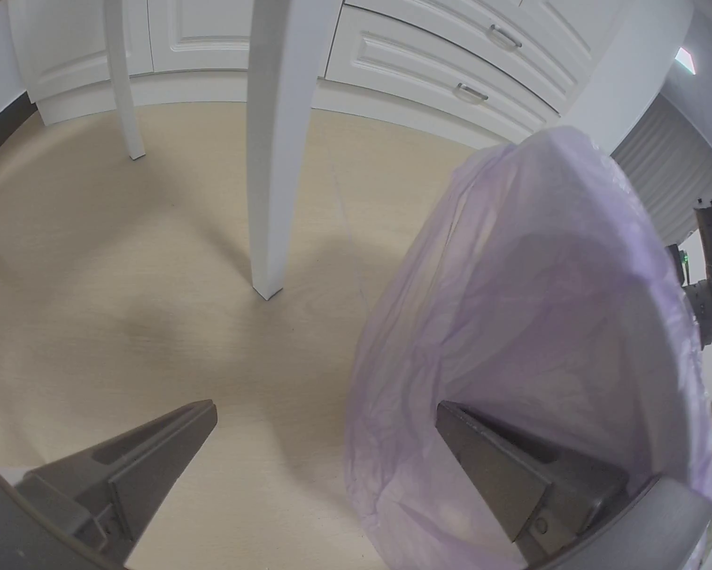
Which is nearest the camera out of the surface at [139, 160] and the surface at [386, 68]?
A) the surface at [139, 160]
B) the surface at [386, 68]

A) the surface at [139, 160]

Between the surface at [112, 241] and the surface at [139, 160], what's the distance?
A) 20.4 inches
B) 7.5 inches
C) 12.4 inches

B) 7.5 inches

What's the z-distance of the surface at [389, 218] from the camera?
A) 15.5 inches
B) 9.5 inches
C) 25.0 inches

A) 15.5 inches

